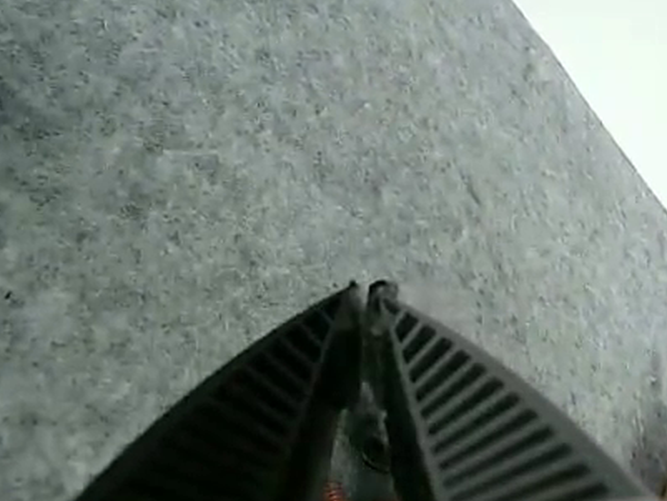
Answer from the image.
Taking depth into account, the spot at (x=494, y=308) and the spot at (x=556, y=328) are 49 mm apart.
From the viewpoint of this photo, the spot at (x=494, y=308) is 324 mm away.
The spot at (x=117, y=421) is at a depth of 191 mm.
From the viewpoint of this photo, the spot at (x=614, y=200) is 452 mm away.
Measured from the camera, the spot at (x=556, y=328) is 355 mm away.
